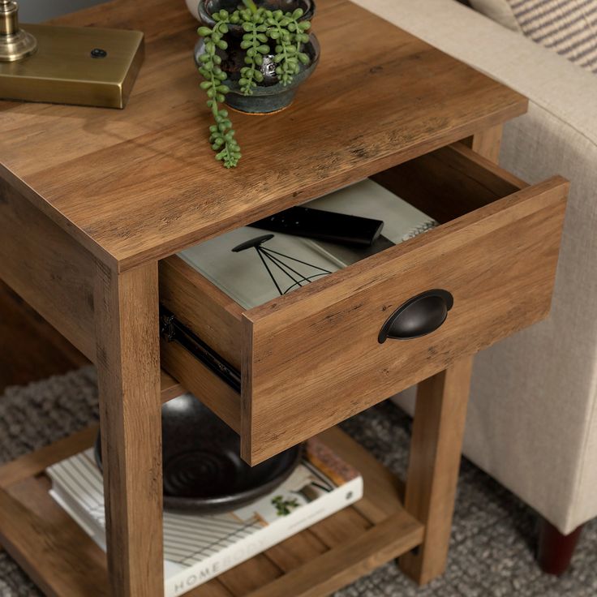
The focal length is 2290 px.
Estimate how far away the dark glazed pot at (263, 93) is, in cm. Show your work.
Edges: (194, 59), (320, 53)
Physical span ~ 11.0 cm
Span in pixels = sqrt((320 - 194)**2 + (59 - 53)**2) = 126 px
Depth = focal length * physical span / span in pixels = 2290 * 11.0 / 126 = 199.9 cm
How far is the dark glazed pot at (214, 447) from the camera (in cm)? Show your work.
Edges: (162, 451), (304, 451)
Physical span ~ 14.4 cm
Span in pixels = 304 - 162 = 142 px
Depth = focal length * physical span / span in pixels = 2290 * 14.4 / 142 = 232.2 cm
